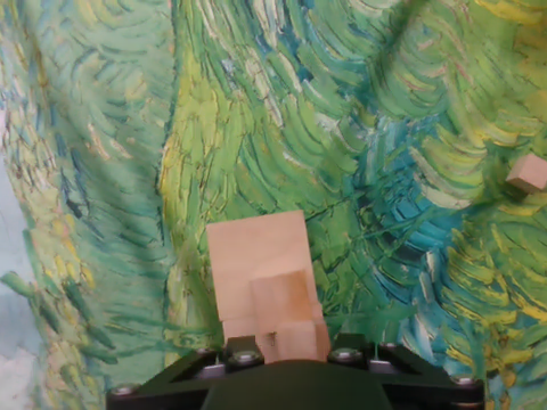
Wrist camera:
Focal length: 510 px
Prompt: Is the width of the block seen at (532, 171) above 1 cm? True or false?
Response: True

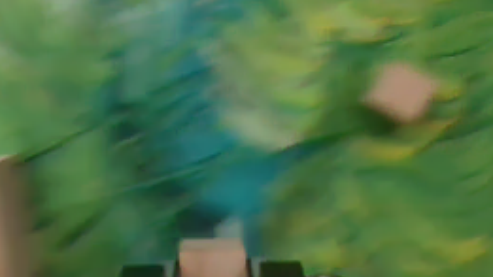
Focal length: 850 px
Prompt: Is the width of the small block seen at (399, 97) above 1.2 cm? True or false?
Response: True

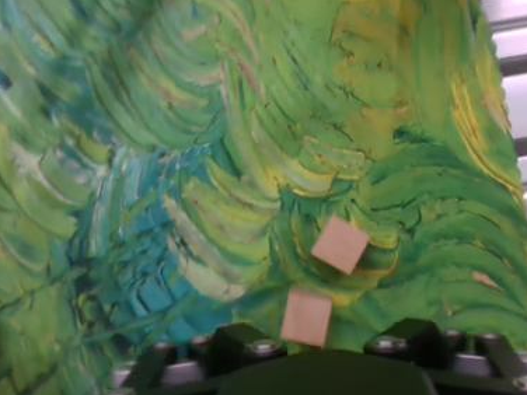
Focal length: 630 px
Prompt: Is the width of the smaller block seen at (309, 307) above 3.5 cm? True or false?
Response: False

